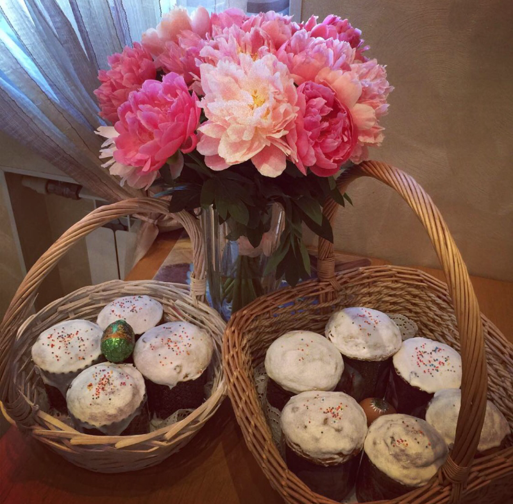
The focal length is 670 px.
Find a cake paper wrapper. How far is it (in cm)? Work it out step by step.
Pixel: (113, 426)
Edges: (77, 429), (147, 406)
Apparent span = sqrt((147 - 77)^2 + (429 - 406)^2) = 74 px
Real span: about 8.1 cm
Distance = focal length * real span / apparent span = 670 * 8.1 / 74 = 73.3 cm
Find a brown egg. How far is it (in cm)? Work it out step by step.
Pixel: (376, 408)
Edges: (363, 408), (394, 408)
Apparent span = 394 - 363 = 31 px
Real span: about 3.6 cm
Distance = focal length * real span / apparent span = 670 * 3.6 / 31 = 77.8 cm
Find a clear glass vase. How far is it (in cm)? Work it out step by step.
Pixel: (239, 261)
Edges: (226, 319), (270, 206)
Apparent span = sqrt((270 - 226)^2 + (319 - 206)^2) = 121 px
Real span: about 15.5 cm
Distance = focal length * real span / apparent span = 670 * 15.5 / 121 = 85.8 cm
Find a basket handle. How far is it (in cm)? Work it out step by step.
Pixel: (459, 302)
Edges: (382, 163), (459, 497)
Apparent span = sqrt((459 - 382)^2 + (497 - 163)^2) = 343 px
Real span: about 33.1 cm
Distance = focal length * real span / apparent span = 670 * 33.1 / 343 = 64.7 cm
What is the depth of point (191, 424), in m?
0.74
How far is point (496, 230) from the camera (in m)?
1.03
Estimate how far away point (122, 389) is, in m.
0.75
